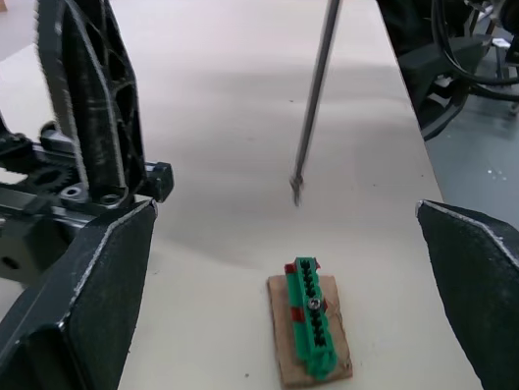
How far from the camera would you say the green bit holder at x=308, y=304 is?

Along the camera's viewing axis, the green bit holder at x=308, y=304 is 149 mm out.

